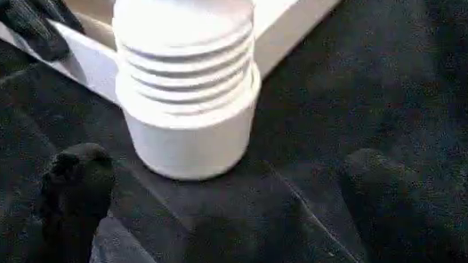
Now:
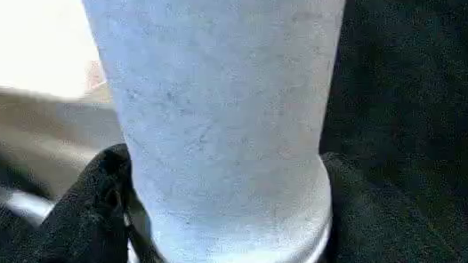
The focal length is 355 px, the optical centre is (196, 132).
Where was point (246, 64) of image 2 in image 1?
out of view
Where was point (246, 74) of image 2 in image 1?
out of view
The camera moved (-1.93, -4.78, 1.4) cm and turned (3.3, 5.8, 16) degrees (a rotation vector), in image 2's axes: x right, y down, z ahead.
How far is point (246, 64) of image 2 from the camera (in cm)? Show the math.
Match in image 1: out of view, so can't triangulate
Depth by eye ≈ 5.1 cm
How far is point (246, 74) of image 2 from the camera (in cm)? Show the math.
Match in image 1: out of view, so can't triangulate
Depth by eye ≈ 5.2 cm
